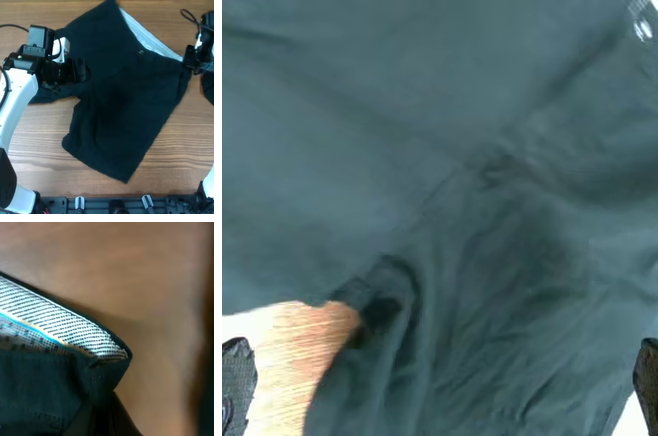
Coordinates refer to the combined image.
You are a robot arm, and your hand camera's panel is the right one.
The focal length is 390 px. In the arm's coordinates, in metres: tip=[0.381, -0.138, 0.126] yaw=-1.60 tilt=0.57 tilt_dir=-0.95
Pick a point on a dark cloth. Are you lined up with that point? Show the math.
Dark cloth: pixel (482, 182)
Where the gripper would land: (333, 250)
Offset right in the picture ~ 0.096 m
Offset up in the picture ~ 0.038 m
Picture right, in the arm's axes = (cos(yaw), sin(yaw)) = (cos(-1.60), sin(-1.60)) = (-0.029, -1.000)
Picture up, in the arm's axes = (-sin(yaw), cos(yaw)) = (1.000, -0.029)
Move = offset right * picture right + offset up * picture up = 0.096 * (-0.029, -1.000) + 0.038 * (1.000, -0.029) = (0.035, -0.097) m
New position = tip + move = (0.381, -0.138) + (0.035, -0.097) = (0.416, -0.235) m
Distance to move = sqrt(0.035**2 + (-0.097)**2) = 0.103 m
Lined up (within 0.02 m)? 0.103 >= 0.02, so no
